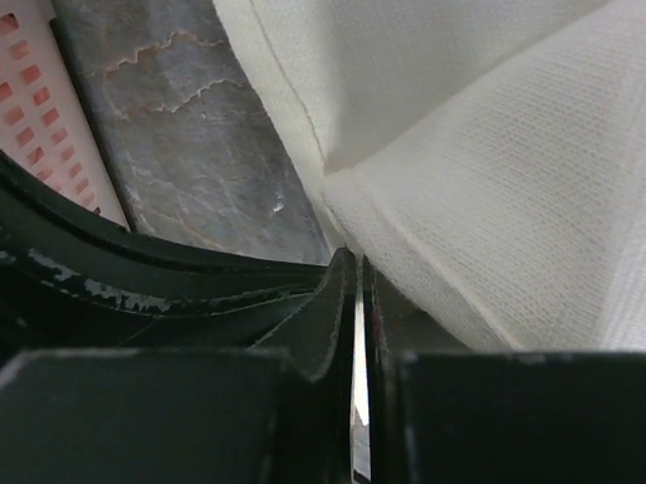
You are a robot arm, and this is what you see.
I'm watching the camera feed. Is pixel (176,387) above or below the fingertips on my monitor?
Below.

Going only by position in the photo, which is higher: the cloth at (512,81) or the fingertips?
The cloth at (512,81).

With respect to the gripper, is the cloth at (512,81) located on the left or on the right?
Right.

